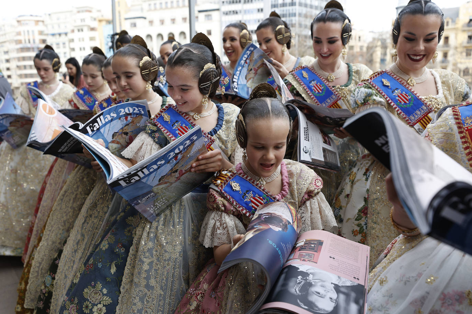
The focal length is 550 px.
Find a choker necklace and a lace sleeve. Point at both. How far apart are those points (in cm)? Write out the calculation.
Choker necklace: at (407, 77), depth ≈ 180.4 cm
Lace sleeve: at (220, 229), depth ≈ 140.1 cm
Gap across the image ≈ 75.5 cm
Depth gap = 180.4 - 140.1 = 40.3 cm
Straight-line distance = sqrt(gap across the image^2 + depth gap^2) = sqrt(75.5^2 + 40.3^2) = 85.6 cm
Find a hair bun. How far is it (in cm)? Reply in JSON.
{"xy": [263, 91], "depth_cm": 147.8}
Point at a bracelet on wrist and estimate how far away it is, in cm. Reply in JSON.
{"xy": [402, 228], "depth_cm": 120.3}
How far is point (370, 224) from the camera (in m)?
1.626
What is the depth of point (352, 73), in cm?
207.2
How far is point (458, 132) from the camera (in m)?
1.223
